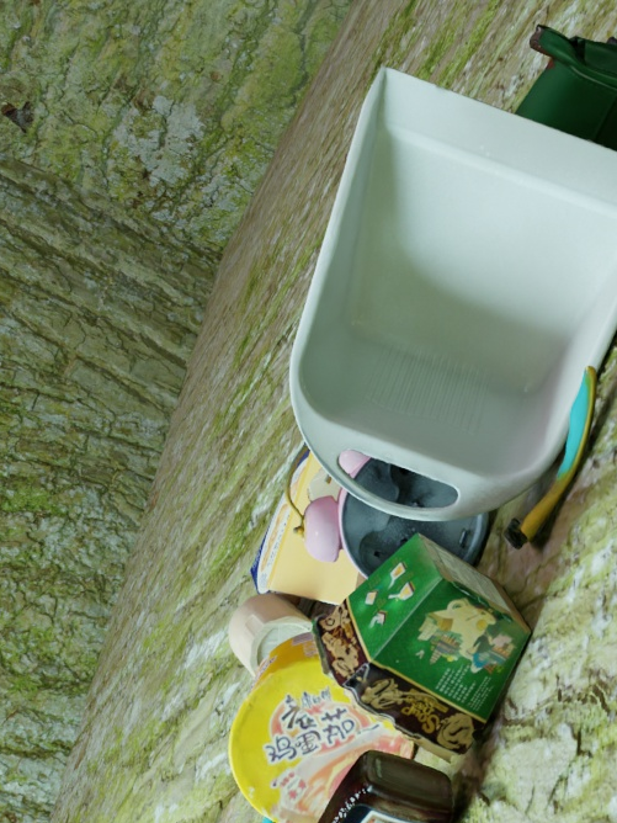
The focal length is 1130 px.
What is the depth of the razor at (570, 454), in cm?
76.9
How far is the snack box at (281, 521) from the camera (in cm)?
130.8
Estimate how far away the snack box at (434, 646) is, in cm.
77.7
